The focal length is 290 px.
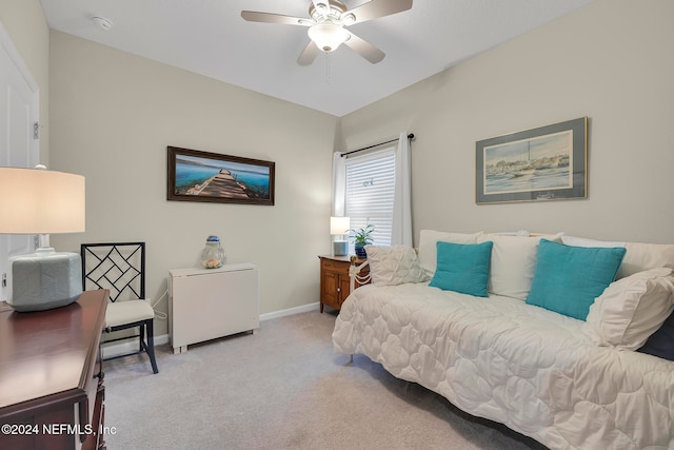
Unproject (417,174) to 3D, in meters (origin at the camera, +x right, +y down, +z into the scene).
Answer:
(0.89, -0.56, 3.24)

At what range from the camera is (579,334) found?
4.69ft

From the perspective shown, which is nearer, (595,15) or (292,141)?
(595,15)

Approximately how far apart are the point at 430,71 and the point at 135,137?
2.93 meters

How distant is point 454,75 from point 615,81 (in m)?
1.26

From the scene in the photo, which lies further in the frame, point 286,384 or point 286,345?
point 286,345

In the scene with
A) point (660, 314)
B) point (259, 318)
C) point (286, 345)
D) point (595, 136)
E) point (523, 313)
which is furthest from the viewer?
point (259, 318)

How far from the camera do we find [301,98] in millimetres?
3631

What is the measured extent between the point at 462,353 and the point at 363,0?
7.71ft

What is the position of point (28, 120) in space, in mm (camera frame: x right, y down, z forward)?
(-1931, -654, 1839)

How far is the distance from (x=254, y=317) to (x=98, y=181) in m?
1.89

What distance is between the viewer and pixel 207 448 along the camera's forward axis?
157 cm

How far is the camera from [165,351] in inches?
107

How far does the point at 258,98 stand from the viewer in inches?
137

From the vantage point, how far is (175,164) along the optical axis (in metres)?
2.90

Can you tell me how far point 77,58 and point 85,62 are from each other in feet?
0.18

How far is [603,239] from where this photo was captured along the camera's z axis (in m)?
2.04

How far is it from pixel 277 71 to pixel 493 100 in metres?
2.08

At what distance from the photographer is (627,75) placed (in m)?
1.95

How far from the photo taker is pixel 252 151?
3447 millimetres

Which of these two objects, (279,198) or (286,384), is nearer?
(286,384)

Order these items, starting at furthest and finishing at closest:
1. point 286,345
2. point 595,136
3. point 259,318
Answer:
1. point 259,318
2. point 286,345
3. point 595,136

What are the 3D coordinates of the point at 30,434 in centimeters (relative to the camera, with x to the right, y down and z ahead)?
(-56, 38, 54)
